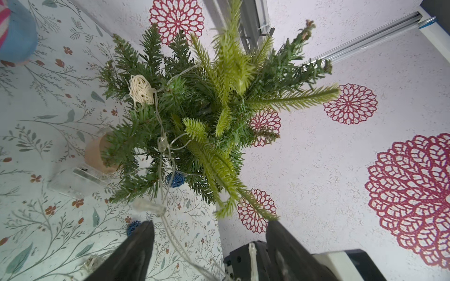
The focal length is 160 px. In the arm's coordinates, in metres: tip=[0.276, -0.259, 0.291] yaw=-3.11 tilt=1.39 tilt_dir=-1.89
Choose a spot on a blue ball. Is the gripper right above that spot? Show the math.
Blue ball: pixel (178, 179)
Where the gripper would land: (13, 256)
Offset right in the image ~ 0.088 m
Offset up in the image ~ 0.097 m
Image right, in the arm's axes = (cos(yaw), sin(yaw)) = (cos(-3.11), sin(-3.11)) = (-1.000, -0.032)
Image up, in the arm's axes = (-sin(yaw), cos(yaw)) = (0.032, -1.000)
Move = offset right * image right + offset up * image up = 0.088 * (-1.000, -0.032) + 0.097 * (0.032, -1.000) = (-0.085, -0.100) m
Target = tip + move = (0.276, -0.259) + (-0.085, -0.100) = (0.191, -0.359) m
Length of the move = sqrt((-0.085)**2 + (-0.100)**2) = 0.131 m
Lined up (within 0.02 m)? 0.131 >= 0.02, so no
